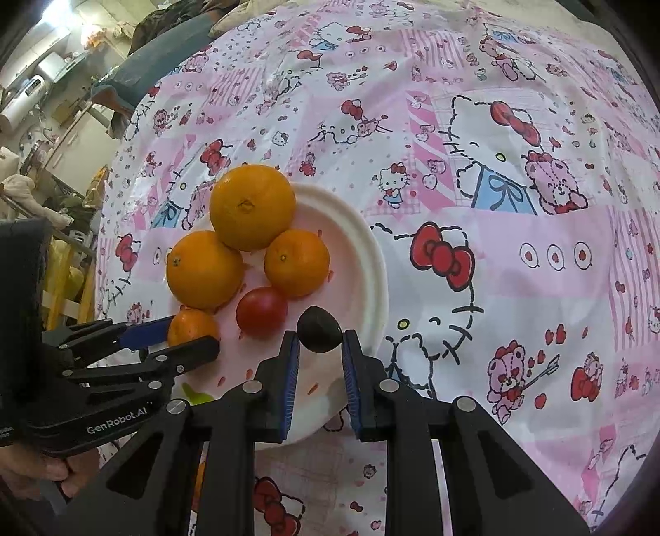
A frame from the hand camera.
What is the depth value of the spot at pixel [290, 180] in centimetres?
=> approx. 20.8 cm
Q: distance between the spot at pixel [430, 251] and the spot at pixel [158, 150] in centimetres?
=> approx. 40.8 cm
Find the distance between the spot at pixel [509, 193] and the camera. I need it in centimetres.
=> approx. 13.4 cm
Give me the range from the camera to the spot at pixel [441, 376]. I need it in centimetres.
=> approx. 12.0 cm
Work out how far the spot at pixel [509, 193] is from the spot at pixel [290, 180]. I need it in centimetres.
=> approx. 17.5 cm
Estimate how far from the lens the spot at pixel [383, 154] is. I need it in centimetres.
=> approx. 18.5 cm
